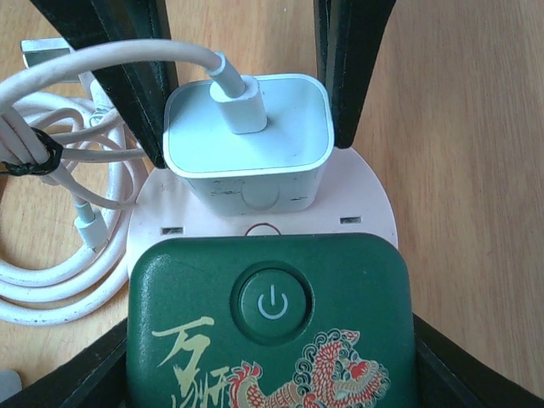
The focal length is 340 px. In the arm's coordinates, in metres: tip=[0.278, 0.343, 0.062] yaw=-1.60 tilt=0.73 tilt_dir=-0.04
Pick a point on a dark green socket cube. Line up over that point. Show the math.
Dark green socket cube: at (286, 320)
Going straight down, the gripper lands at: (271, 320)
Gap right in the image ≈ 0.002 m
Gap up in the image ≈ 0.003 m
Image right, in the arm's axes = (cos(yaw), sin(yaw)) = (cos(-1.60), sin(-1.60)) = (-0.029, -1.000)
Image up, in the arm's axes = (-sin(yaw), cos(yaw)) = (1.000, -0.029)
Move = gap right × image right + gap up × image up = 0.002 × (-0.029, -1.000) + 0.003 × (1.000, -0.029) = (0.003, -0.002) m
Goal = tip + move = (0.278, 0.343) + (0.003, -0.002) = (0.281, 0.341) m
Length of the move = √(0.003² + (-0.002)²) = 0.004 m
Lined up already (within 0.02 m)? 0.004 < 0.02, so yes
